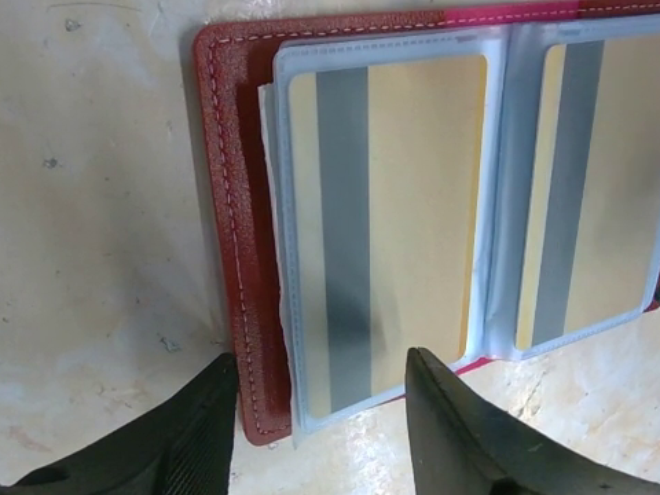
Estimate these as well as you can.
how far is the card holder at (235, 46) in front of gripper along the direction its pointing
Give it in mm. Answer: roughly 33mm
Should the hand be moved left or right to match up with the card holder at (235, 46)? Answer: left
